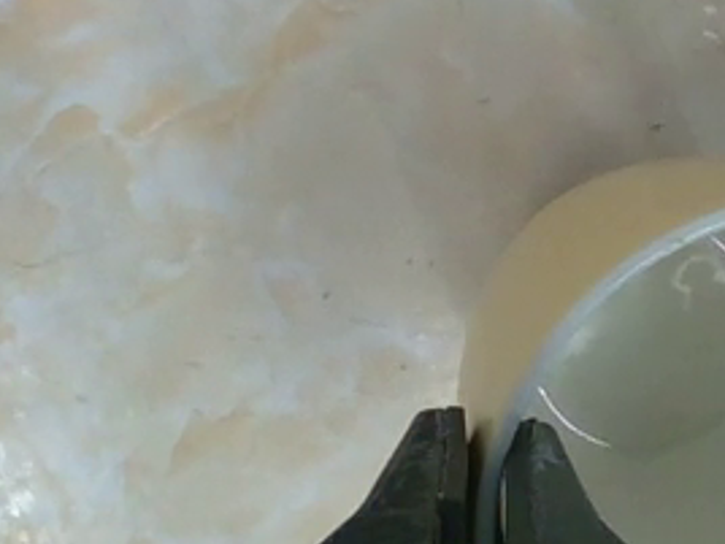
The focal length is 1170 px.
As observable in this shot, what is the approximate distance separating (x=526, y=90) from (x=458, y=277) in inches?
1.62

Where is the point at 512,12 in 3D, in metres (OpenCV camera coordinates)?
(0.030, -0.052, 0.232)

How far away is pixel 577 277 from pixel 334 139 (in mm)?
107

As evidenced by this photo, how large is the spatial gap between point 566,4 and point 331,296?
7.7cm

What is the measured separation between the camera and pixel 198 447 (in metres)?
0.255

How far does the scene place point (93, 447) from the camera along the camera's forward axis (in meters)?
0.255

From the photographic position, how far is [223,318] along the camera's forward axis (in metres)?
0.248

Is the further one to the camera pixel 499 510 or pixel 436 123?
pixel 436 123

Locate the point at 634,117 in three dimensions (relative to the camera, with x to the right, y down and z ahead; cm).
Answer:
(5.6, -3.2, 23.7)

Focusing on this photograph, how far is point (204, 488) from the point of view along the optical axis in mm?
257

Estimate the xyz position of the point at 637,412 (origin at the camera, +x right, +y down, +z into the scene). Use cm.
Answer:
(5.6, 2.9, 23.3)

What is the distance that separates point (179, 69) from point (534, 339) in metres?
0.125

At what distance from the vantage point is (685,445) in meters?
0.230

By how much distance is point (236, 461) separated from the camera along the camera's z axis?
0.839 ft

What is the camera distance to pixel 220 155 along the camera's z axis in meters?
0.240

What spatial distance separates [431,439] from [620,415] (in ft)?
0.367

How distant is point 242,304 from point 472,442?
121 millimetres

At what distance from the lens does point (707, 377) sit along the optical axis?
0.230 m

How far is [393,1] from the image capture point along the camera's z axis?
9.13 inches
